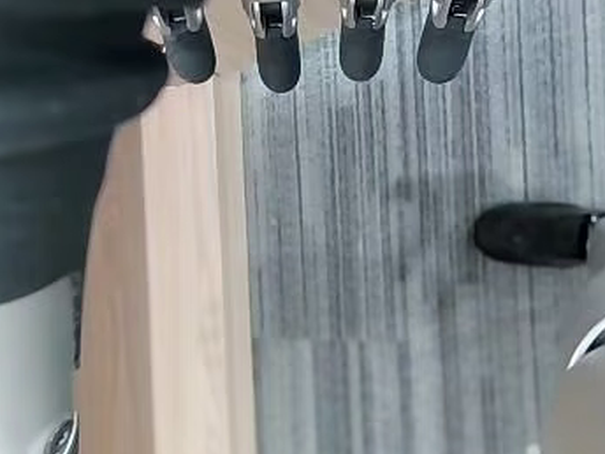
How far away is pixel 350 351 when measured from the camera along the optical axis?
26.78 inches

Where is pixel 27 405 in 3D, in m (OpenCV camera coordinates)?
(-0.030, 0.020, 0.060)

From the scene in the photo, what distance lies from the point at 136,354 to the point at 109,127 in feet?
2.331

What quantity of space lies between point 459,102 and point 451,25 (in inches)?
19.27

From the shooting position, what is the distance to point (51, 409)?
6.3 centimetres

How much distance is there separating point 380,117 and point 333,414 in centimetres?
36.4

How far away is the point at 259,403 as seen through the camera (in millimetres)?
726

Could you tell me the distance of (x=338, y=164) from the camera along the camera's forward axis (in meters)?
0.679

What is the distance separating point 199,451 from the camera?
2.266 feet

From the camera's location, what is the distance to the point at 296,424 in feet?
2.326

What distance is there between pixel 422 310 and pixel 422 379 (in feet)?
0.253

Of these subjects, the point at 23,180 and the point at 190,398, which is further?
the point at 190,398

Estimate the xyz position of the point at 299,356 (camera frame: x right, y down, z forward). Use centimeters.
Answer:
(-0.5, 16.2, 70.5)

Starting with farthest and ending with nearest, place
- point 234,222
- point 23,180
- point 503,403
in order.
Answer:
1. point 234,222
2. point 503,403
3. point 23,180

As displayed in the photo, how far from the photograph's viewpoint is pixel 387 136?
65.5 centimetres

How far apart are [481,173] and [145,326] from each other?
451 millimetres

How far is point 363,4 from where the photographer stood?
162 mm

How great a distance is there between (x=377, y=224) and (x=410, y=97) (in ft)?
0.500

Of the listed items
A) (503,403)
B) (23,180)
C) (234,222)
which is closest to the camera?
(23,180)

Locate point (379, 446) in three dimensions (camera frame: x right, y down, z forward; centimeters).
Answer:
(8.7, 25.5, 67.1)

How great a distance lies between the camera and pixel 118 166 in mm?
712

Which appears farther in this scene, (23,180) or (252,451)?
(252,451)

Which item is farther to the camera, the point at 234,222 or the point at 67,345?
the point at 234,222
